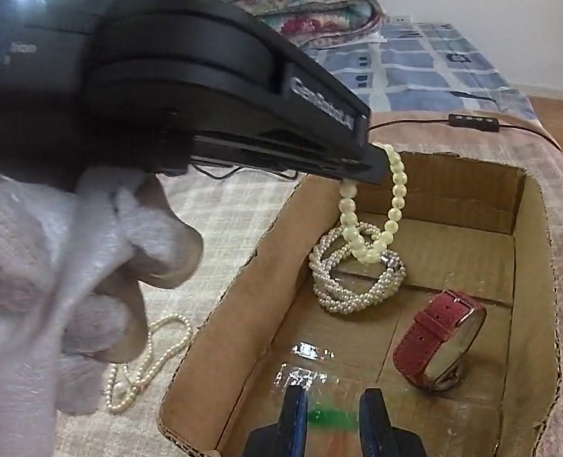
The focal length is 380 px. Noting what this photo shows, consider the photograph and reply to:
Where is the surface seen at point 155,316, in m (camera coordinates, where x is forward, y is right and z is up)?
(0.304, -0.107, -0.070)

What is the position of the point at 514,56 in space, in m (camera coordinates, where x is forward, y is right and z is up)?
(1.274, 0.919, 0.771)

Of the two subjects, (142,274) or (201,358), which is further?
(201,358)

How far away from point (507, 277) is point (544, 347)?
0.341 feet

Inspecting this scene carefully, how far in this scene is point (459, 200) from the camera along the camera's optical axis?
292 mm

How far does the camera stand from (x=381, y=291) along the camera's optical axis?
0.811ft

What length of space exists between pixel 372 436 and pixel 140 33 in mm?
102

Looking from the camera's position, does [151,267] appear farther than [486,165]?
No

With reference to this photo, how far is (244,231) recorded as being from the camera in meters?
0.37

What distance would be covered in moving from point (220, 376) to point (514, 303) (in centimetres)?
19.8

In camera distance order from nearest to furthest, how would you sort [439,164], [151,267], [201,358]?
1. [151,267]
2. [201,358]
3. [439,164]

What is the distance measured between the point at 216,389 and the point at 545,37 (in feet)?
5.66

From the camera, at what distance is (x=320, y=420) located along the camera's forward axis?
198mm

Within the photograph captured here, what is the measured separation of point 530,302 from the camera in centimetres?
19.1

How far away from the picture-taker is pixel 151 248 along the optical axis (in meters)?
0.10

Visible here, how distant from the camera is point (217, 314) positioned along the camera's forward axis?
206 millimetres

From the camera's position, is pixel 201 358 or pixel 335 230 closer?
pixel 201 358

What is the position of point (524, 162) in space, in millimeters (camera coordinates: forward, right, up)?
(363, 264, 85)

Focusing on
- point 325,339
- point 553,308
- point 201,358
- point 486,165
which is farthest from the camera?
point 486,165

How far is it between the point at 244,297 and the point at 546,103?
5.379 feet

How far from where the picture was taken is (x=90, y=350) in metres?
0.09

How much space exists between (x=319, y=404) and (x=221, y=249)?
0.605 feet

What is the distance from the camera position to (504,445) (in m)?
0.15
